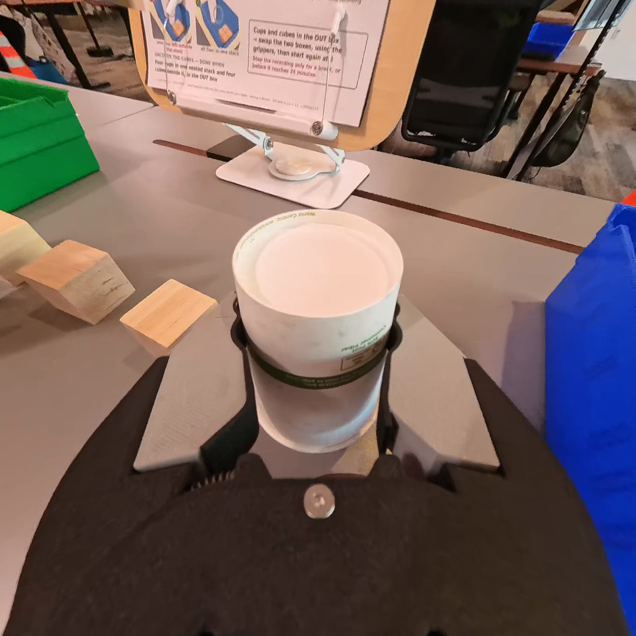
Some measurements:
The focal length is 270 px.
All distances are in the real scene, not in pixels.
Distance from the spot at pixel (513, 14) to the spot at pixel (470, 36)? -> 16.4 centimeters
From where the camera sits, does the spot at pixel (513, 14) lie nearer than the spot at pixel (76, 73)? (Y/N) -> Y
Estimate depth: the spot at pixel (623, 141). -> 265.2 centimeters
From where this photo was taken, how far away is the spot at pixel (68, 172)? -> 40.2 centimeters
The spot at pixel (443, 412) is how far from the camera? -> 7.1 centimeters
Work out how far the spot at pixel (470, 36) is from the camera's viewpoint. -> 121.9 centimeters
